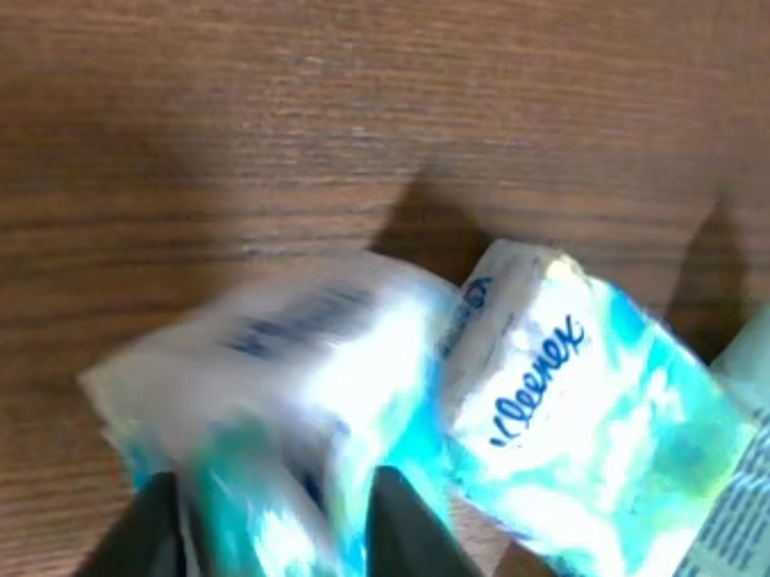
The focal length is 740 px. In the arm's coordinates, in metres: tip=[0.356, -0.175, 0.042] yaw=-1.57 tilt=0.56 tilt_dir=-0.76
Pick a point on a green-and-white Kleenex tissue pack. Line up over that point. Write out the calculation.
Green-and-white Kleenex tissue pack: pixel (600, 430)
Where the gripper would land: (276, 510)
Gap right in the picture ≈ 0.082 m
Gap up in the picture ≈ -0.007 m (as if seen from straight overhead; perspective puts the point's pixel above the landing spot)
Picture right, in the arm's axes = (cos(yaw), sin(yaw)) = (cos(-1.57), sin(-1.57)) = (0.001, -1.000)
Picture up, in the arm's axes = (-sin(yaw), cos(yaw)) = (1.000, 0.001)
Move = gap right * picture right + gap up * picture up = 0.082 * (0.001, -1.000) + (-0.007) * (1.000, 0.001) = (-0.007, -0.082) m
New position = tip + move = (0.356, -0.175) + (-0.007, -0.082) = (0.349, -0.257) m
Distance to move = sqrt((-0.007)^2 + (-0.082)^2) = 0.082 m
Lined up to begin with (within 0.02 m)? 0.082 >= 0.02, so no
